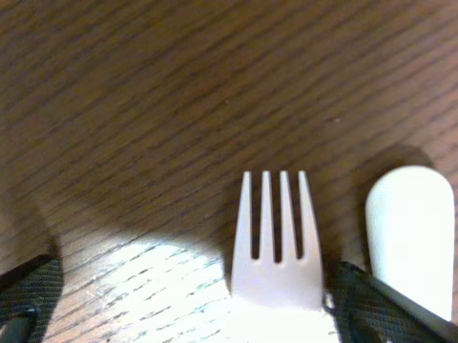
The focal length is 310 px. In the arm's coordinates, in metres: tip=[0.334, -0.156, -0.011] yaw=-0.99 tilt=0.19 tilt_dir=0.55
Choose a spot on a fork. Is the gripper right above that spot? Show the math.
Fork: pixel (273, 285)
Going straight down, the gripper lands at: (192, 280)
Offset right in the image ≈ 0.025 m
Offset up in the image ≈ 0.000 m
Image right, in the arm's axes = (cos(yaw), sin(yaw)) = (cos(-0.99), sin(-0.99)) = (0.549, -0.836)
Image up, in the arm's axes = (-sin(yaw), cos(yaw)) = (0.836, 0.549)
Move = offset right × image right + offset up × image up = 0.025 × (0.549, -0.836) + 0.000 × (0.836, 0.549) = (0.014, -0.021) m
Goal = tip + move = (0.334, -0.156) + (0.014, -0.021) = (0.348, -0.177) m
Distance to move = √(0.014² + (-0.021)²) = 0.025 m
Lined up (within 0.02 m)? 0.025 ≥ 0.02, so no
